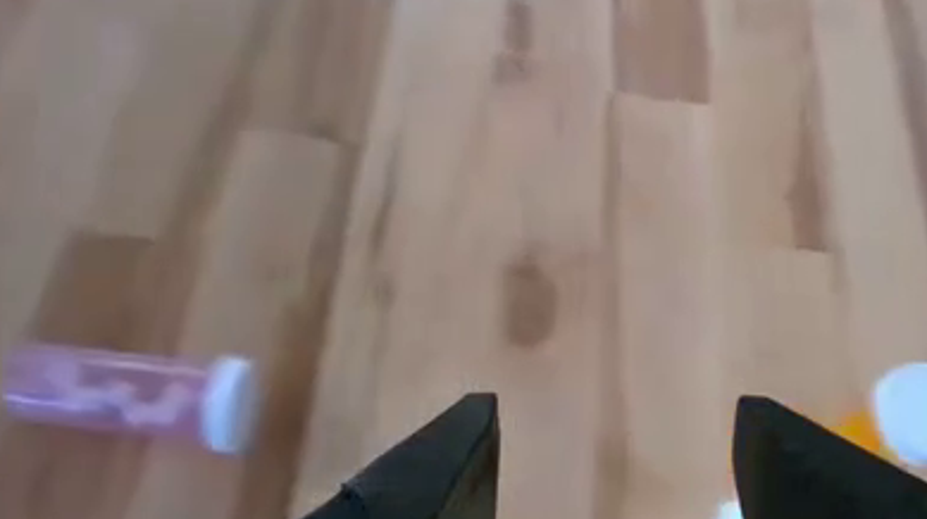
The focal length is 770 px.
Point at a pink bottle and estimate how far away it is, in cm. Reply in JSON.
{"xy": [91, 389], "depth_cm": 22.4}
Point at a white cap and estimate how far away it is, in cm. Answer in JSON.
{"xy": [229, 403], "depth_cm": 21.2}
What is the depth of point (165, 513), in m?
0.219
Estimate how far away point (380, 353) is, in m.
0.250
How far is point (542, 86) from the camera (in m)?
0.309
